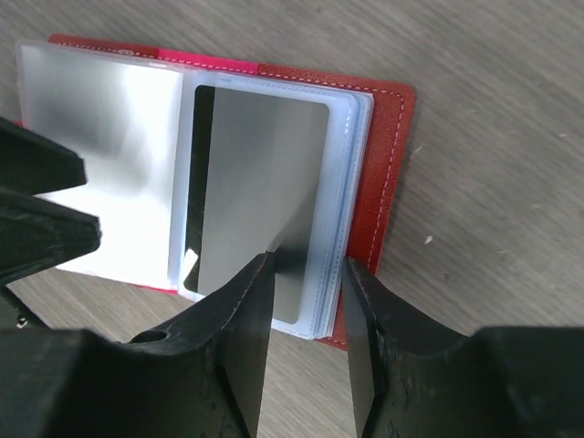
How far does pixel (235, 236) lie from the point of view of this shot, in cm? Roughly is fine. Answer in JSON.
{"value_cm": 16}
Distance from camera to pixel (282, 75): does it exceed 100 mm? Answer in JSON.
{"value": true}
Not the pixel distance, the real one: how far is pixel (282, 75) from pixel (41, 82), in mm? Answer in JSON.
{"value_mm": 107}
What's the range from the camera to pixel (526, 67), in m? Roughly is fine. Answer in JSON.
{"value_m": 0.12}
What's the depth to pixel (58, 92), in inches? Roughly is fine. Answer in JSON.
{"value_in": 7}
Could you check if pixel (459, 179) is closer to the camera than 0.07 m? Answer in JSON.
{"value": false}
